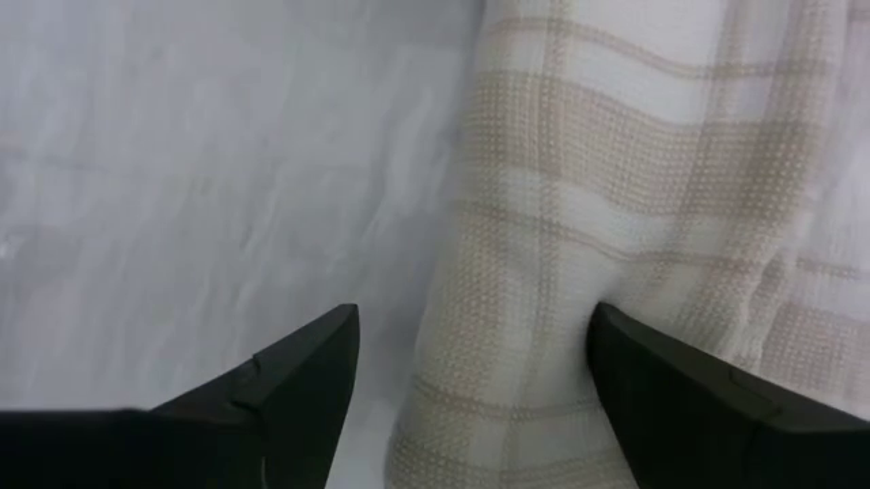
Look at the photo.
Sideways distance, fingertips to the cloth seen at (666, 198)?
Right 2 inches.

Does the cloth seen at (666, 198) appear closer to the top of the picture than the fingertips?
Yes.

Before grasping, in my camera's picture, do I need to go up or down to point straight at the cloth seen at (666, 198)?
Up.

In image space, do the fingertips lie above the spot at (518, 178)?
No.

